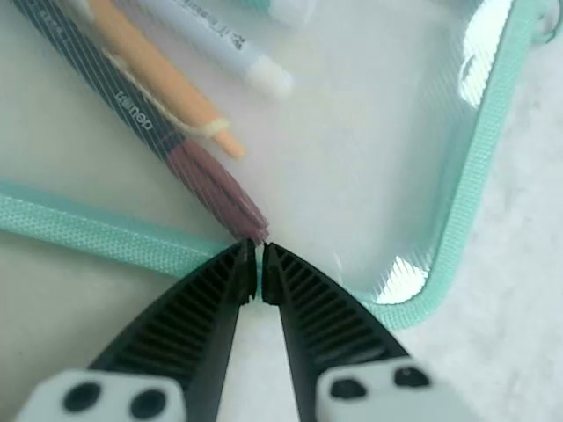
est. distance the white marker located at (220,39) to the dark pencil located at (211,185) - 6 centimeters.
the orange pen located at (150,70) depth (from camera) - 15 centimeters.
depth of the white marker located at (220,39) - 15 centimeters.
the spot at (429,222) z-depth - 16 centimeters.
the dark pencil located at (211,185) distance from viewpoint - 14 centimeters.
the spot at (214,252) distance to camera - 14 centimeters.
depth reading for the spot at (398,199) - 15 centimeters.
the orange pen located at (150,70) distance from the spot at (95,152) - 4 centimeters.
